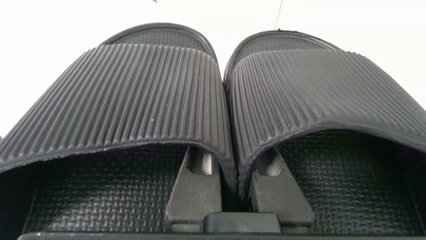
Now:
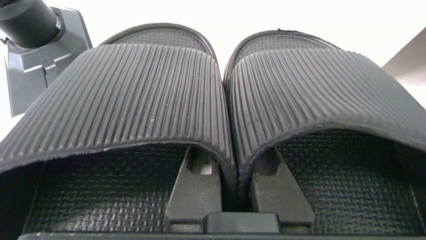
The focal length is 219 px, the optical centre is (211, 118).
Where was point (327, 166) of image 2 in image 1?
moved
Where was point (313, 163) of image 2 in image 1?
moved
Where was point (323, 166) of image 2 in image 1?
moved
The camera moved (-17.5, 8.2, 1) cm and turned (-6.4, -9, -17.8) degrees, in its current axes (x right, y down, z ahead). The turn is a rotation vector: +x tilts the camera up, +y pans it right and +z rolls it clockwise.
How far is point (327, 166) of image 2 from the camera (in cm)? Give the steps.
Same point in image 1: it moved, so can't triangulate
Depth: about 9.9 cm
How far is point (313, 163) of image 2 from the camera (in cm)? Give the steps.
Same point in image 1: it moved, so can't triangulate
Depth: about 10.0 cm
